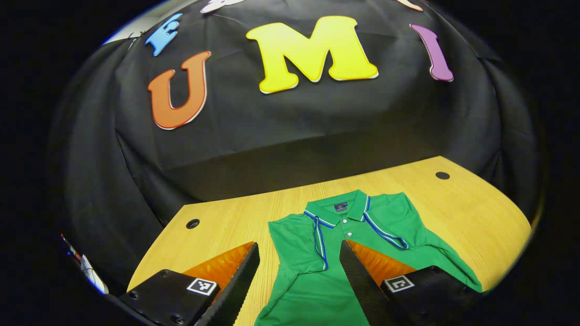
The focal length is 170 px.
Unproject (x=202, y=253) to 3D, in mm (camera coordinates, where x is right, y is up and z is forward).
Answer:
(-218, -238, 311)

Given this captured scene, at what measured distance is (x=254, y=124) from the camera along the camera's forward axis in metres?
0.467

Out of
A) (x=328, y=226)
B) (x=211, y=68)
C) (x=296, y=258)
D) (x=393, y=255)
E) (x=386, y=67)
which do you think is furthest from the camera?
(x=211, y=68)

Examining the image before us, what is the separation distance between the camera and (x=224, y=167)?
511mm

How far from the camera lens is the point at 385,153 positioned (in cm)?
47.3

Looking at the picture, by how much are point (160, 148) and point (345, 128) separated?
0.650m

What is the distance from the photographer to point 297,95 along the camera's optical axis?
0.435m

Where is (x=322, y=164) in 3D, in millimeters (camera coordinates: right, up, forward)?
(96, -3, 495)

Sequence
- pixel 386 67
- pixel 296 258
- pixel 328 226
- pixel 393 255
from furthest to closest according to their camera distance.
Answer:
pixel 386 67 → pixel 328 226 → pixel 296 258 → pixel 393 255

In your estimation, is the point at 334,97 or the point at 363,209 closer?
the point at 363,209

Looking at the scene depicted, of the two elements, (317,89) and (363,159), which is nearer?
(317,89)

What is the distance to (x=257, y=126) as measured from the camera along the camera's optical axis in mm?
467

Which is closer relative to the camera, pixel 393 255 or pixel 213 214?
pixel 393 255

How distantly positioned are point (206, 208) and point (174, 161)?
22.7cm

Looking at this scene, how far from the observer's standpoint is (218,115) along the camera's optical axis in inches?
18.39

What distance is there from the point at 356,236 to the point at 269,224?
20.2 cm

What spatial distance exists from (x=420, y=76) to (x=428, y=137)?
0.244 m

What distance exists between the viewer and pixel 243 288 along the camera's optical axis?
0.082m

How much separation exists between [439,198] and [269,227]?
44.0 cm

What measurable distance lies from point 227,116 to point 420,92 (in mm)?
610

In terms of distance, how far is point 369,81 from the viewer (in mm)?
393

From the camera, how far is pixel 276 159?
19.45 inches

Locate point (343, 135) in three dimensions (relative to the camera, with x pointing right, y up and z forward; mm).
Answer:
(148, 92, 453)
